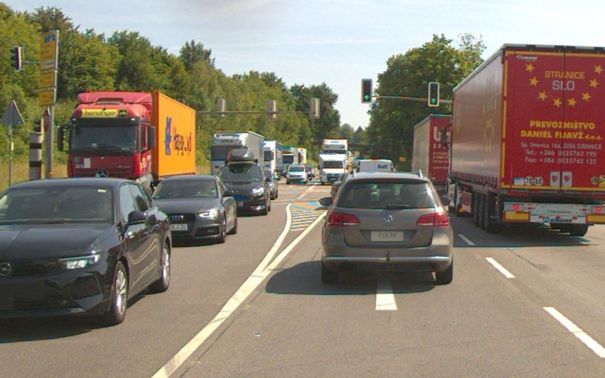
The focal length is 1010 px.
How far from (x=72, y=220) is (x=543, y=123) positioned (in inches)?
475

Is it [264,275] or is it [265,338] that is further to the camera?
[264,275]

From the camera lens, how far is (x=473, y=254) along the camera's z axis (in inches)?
704

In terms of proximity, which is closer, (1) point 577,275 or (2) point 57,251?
(2) point 57,251

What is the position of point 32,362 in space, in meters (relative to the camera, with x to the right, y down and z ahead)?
(-2.19, 1.36, 8.58)

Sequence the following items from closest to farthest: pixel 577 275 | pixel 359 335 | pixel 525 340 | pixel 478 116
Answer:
1. pixel 525 340
2. pixel 359 335
3. pixel 577 275
4. pixel 478 116

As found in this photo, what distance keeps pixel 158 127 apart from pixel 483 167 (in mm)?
14388

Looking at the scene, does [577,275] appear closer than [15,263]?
No

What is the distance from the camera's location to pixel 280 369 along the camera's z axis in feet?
26.0

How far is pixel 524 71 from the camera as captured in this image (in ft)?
67.5

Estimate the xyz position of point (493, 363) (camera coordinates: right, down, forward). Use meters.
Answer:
(1.52, 1.33, 8.00)

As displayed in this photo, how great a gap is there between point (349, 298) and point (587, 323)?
10.3 ft

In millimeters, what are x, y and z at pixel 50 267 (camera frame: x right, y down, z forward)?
(-2469, 733, 10285)

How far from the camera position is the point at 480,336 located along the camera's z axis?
9.25 meters

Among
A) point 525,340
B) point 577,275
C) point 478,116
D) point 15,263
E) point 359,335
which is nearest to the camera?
point 525,340

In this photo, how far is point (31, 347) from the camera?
9.47 meters

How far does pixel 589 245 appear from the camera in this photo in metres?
20.2

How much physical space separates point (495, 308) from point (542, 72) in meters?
10.5

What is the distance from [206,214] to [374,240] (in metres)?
9.65

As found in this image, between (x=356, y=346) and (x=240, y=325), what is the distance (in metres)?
1.61

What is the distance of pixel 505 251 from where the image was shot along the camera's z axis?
18.5 meters

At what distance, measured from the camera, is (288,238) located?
2213 cm

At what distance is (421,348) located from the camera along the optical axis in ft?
28.6
